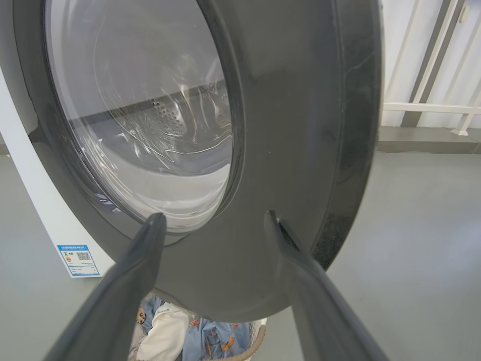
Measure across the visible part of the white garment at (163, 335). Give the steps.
Actual size ≈ 6.3 cm
Opposite edges: (150, 329), (182, 345)
Apparent size = sqrt((182 - 150)^2 + (345 - 329)^2) = 36 px
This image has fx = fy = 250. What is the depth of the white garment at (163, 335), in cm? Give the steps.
Distance = focal length * actual size / apparent size = 250 * 6.3 / 36 = 43.8 cm
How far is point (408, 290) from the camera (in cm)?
59.9
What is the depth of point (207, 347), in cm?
42.3
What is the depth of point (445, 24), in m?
1.12
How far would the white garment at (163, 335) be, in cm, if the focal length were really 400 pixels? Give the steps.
Distance = focal length * actual size / apparent size = 400 * 6.3 / 36 = 70.0 cm
